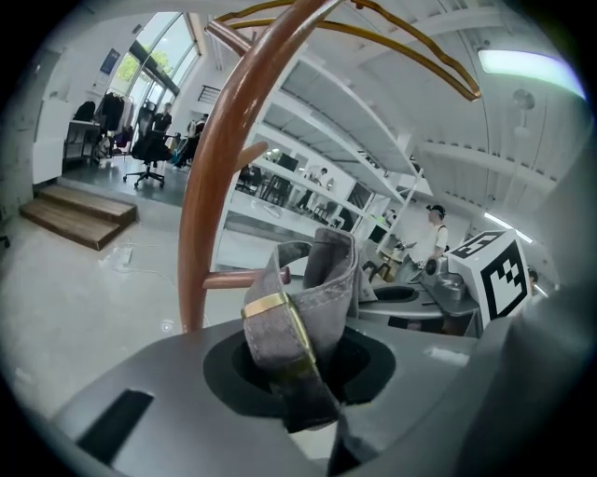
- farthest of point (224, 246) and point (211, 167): point (224, 246)
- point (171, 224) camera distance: 128.5 cm
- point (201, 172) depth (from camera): 8.1 cm
